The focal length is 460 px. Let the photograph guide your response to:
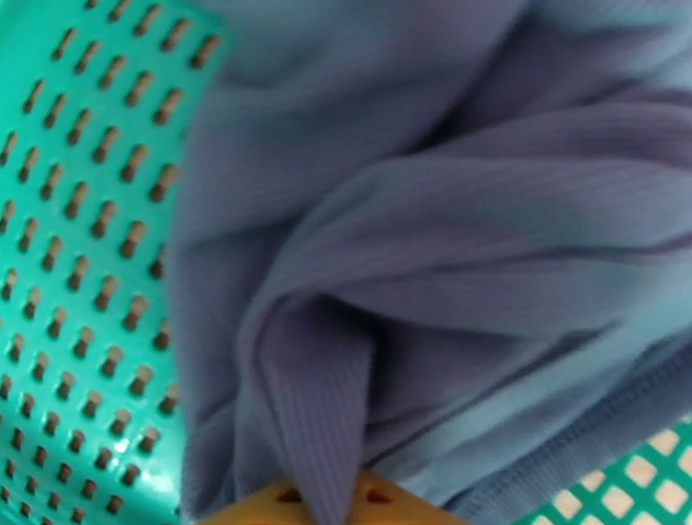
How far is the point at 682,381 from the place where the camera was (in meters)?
0.09

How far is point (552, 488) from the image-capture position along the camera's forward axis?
4.09 inches

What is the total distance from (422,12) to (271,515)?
0.299 ft

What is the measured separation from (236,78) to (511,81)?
0.182 feet

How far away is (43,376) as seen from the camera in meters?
0.10

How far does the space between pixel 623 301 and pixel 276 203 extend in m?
0.07

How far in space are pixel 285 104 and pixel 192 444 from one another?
7.5 cm

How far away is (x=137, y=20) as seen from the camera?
0.09 meters

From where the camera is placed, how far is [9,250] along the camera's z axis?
0.09 m

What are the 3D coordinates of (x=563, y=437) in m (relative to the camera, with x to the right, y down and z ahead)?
(0.057, 0.045, 0.103)

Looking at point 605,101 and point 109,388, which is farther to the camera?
point 109,388

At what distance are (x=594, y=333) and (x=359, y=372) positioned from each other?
46mm

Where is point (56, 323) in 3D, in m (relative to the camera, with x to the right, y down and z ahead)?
(-0.072, 0.015, 0.097)

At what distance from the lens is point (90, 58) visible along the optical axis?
0.09 meters

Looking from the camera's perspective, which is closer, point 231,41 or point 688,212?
point 688,212

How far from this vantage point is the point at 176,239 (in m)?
0.09

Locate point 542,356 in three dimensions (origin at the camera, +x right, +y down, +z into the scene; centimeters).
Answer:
(3.8, 1.8, 8.1)

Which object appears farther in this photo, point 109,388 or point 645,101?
point 109,388

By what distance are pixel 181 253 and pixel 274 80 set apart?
0.129ft

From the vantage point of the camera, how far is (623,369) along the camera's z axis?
3.68 inches

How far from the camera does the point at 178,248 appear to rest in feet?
0.29
